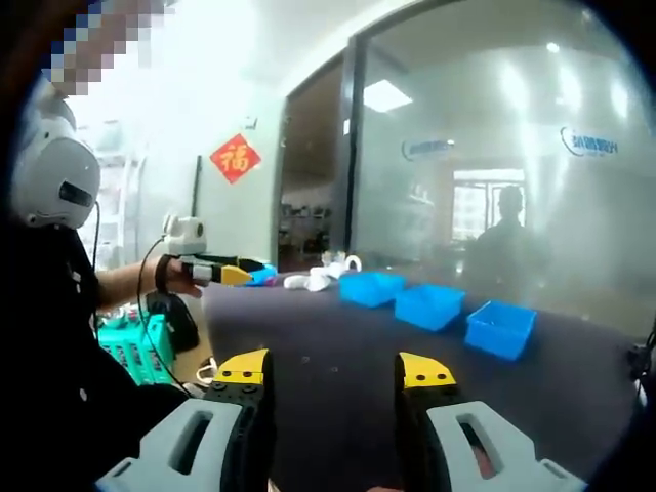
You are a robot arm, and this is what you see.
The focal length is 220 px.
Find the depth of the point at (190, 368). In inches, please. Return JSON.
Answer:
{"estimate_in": 40.7}
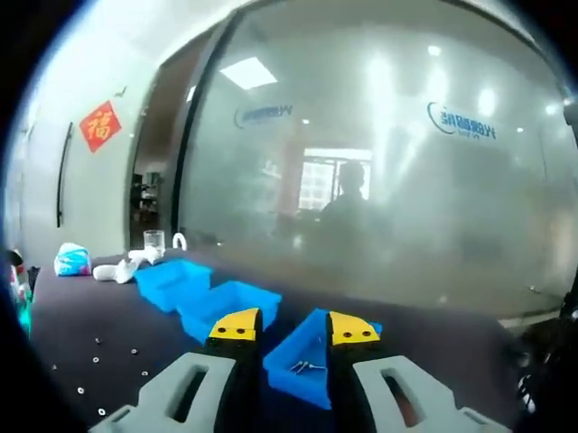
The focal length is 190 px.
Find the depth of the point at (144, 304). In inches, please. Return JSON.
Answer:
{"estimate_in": 10.5}
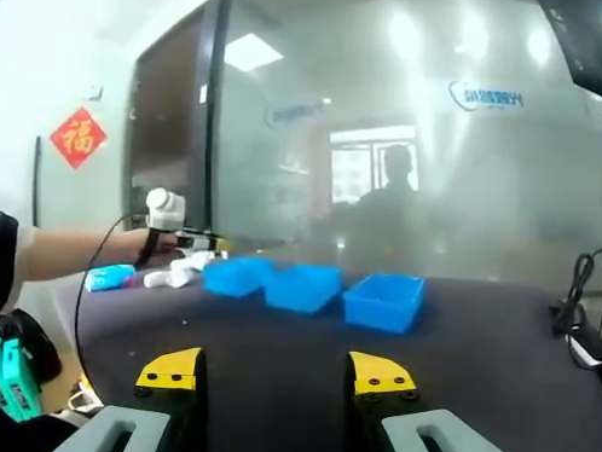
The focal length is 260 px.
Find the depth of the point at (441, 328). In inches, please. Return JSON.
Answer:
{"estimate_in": 14.1}
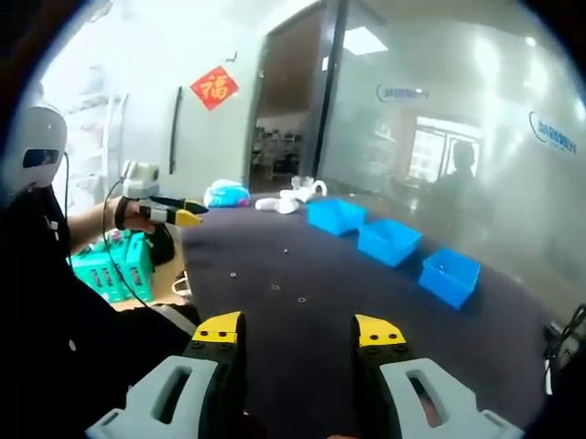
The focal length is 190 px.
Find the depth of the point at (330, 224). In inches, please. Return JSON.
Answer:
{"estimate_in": 19.9}
